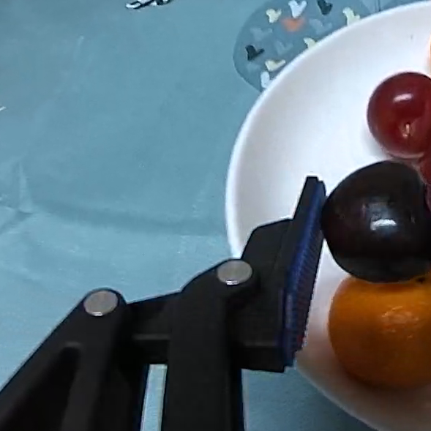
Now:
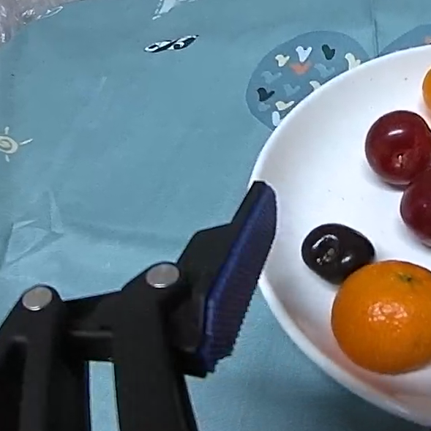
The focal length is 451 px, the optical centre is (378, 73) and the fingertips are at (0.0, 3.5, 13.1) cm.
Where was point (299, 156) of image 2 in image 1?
[291, 123]
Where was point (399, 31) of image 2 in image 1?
out of view
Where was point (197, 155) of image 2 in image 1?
[179, 121]
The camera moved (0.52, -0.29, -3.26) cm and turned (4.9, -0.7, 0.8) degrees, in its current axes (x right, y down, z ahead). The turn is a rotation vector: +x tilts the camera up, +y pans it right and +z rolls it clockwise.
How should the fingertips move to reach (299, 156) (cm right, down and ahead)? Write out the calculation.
Match in image 1: (291, 123)
Lens distortion: small
Corrected for the turn = (291, 123) rotated by (-4.9, 0.7, -0.8) degrees = (297, 164)
Disparity in y = 164 - 156 = 8 px, too small to triangulate
Estimated depth ~ 24.2 cm
Right of the camera ~ -4.4 cm
Down from the camera ~ 4.6 cm
Offset = (right, down, depth) - fingertips = (-4.4, 4.6, 24.2) - (0.0, 3.5, 13.1) = (-4.4, 1.1, 11.1) cm
Between the fingers? no
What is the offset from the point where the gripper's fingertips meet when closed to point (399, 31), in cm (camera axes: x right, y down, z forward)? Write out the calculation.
Match in image 1: out of view, so can't triangulate
Estimated depth ~ 37.7 cm
Right of the camera = (x - centre x) * depth / focal length = (399 - 378) * 37.7 / 451 = 1.8 cm
Down from the camera = (y - centre y) * depth / focal length = (31 - 73) * 37.7 / 451 = -3.5 cm
Offset = (right, down, depth) - fingertips = (1.8, -3.5, 37.7) - (0.0, 3.5, 13.1) = (1.8, -7.0, 24.6) cm
Between the fingers? no
